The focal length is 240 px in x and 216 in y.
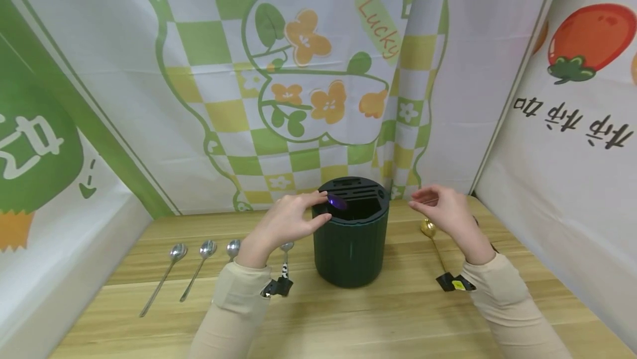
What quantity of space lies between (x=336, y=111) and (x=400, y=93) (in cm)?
18.2

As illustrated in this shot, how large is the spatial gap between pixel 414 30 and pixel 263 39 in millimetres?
306

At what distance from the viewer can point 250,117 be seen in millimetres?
510

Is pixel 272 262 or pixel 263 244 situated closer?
pixel 263 244

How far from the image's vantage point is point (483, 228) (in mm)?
662

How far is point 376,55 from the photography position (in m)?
0.486

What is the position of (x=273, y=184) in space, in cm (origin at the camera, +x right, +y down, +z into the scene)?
(-13.8, 1.7, 63.7)

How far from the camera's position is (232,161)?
22.72 inches

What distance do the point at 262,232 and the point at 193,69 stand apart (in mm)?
355

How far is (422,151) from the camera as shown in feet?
2.178

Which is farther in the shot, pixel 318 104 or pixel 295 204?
pixel 318 104

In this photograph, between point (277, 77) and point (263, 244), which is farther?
point (277, 77)

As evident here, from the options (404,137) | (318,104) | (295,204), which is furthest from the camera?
(404,137)

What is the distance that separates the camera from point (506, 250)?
59.0cm

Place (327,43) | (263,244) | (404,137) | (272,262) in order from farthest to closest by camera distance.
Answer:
(404,137) > (272,262) > (327,43) > (263,244)

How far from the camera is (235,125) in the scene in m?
0.515

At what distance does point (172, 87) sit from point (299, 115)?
0.237m

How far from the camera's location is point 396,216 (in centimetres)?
71.0

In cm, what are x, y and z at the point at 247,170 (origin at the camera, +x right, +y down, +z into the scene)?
(-19.4, -2.2, 59.7)

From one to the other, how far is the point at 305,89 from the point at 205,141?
0.833ft

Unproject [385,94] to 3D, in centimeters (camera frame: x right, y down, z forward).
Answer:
(12.9, -20.4, 53.2)

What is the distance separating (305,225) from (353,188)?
16.1 centimetres

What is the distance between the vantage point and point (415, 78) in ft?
1.815
